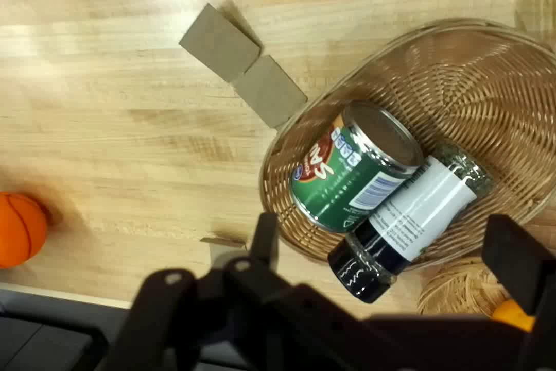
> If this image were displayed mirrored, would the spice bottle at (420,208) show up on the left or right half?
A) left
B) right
A) left
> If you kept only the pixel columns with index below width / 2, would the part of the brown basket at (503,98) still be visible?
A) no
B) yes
A) no
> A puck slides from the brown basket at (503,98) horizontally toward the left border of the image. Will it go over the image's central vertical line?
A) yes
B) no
A) yes
